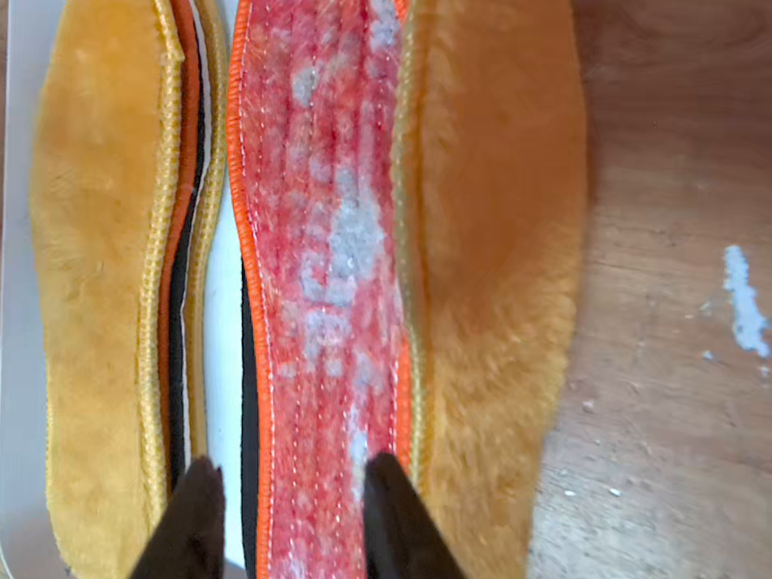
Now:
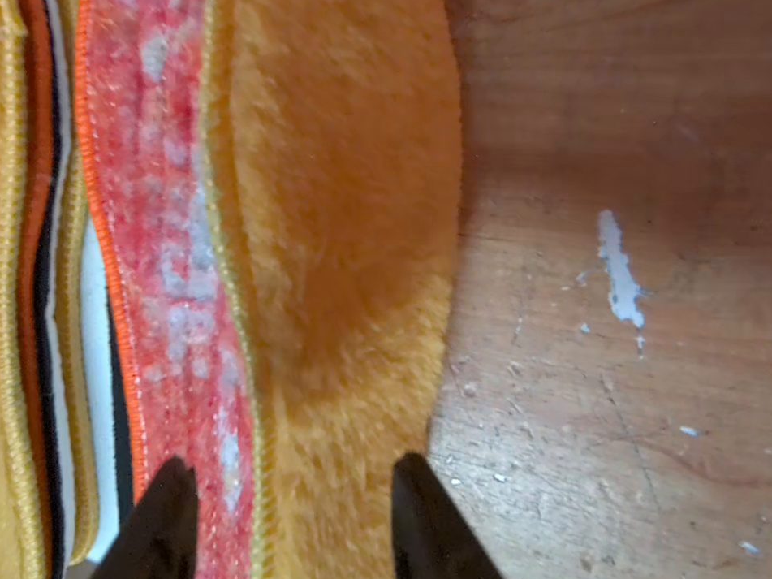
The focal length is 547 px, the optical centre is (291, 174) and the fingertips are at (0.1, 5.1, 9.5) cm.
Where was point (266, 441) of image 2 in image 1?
[425, 435]
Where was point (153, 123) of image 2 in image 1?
[300, 144]
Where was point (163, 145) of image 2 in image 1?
[309, 164]
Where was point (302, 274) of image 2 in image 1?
[467, 287]
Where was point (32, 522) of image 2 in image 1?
[159, 500]
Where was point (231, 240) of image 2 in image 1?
[414, 253]
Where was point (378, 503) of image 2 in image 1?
[504, 504]
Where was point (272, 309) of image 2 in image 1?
[442, 316]
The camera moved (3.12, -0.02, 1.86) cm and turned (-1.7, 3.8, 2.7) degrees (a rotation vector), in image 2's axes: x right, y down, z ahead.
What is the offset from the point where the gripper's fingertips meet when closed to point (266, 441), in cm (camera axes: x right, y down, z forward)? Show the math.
Same point in image 1: (425, 435)
Lens distortion: small
Without the rotation = (425, 435) rotated by (1.7, -3.8, -2.7) degrees = (397, 406)
Parallax in x = 397 - 266 = 131 px
Pixels from centre = 397 - 291 = 106 px
Depth = (focal length · move right - pixels from centre · move ahead) / parallax = (547 · 3.12 - 106 · 1.86) / 131 = (1706.64 - 197.16) / 131 = 1509.48 / 131 = 11.5 cm
Right of the camera ≈ -0.5 cm
Down from the camera ≈ 5.2 cm
Offset = (right, down, depth) - fingertips = (-0.5, 5.2, 11.5) - (0.1, 5.1, 9.5) = (-0.6, 0.1, 2.0) cm
Would the fingertips close on that exact spot? no
